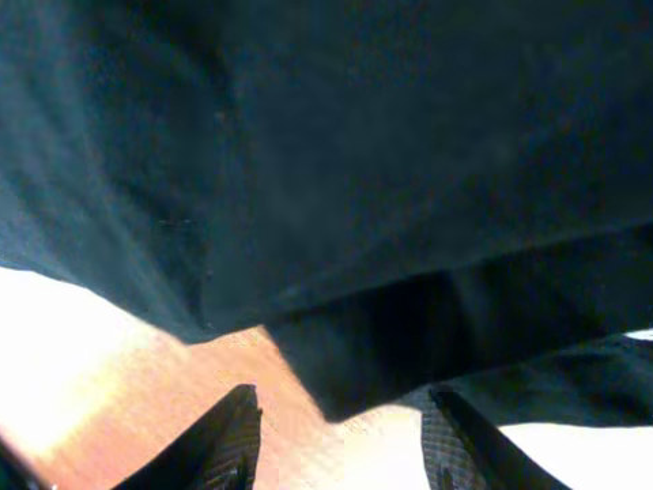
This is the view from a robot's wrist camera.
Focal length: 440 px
the spot at pixel column 240, row 365 z distance from camera: 0.16 metres
closer to viewer the spot at pixel column 11, row 434 vs the spot at pixel column 450, row 419: The spot at pixel column 450, row 419
extra depth of the spot at pixel column 98, row 321 over the spot at pixel column 476, row 459: 0.13 metres
dist the spot at pixel column 470, row 429 to the spot at pixel column 98, row 321: 0.17 metres
